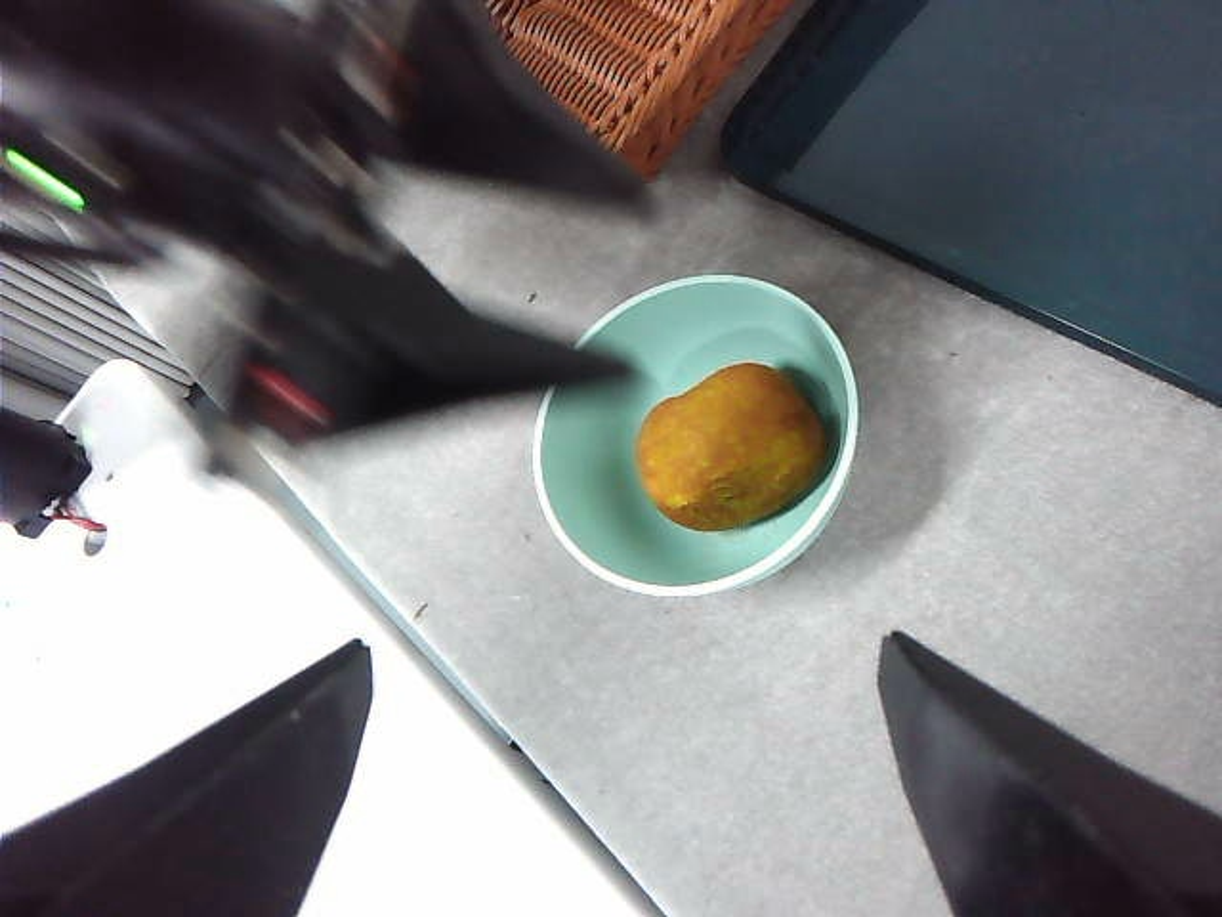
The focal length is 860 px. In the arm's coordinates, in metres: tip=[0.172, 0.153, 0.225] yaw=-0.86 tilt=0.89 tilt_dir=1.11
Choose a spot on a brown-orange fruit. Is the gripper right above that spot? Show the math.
Brown-orange fruit: at (732, 446)
Spot straight below the gripper: (879, 772)
Error right in the picture ≈ -0.031 m
Error up in the picture ≈ 0.105 m
Picture right, in the arm's axes = (cos(yaw), sin(yaw)) = (cos(-0.86), sin(-0.86)) = (0.652, -0.758)
Picture up, in the arm's axes = (-sin(yaw), cos(yaw)) = (0.758, 0.652)
Move = error right × picture right + error up × picture up = -0.031 × (0.652, -0.758) + 0.105 × (0.758, 0.652) = (0.059, 0.092) m
New position = tip + move = (0.172, 0.153) + (0.059, 0.092) = (0.231, 0.245) m
Distance to move = √(0.059² + 0.092²) = 0.109 m
Lined up (within 0.02 m)? 0.109 ≥ 0.02, so no
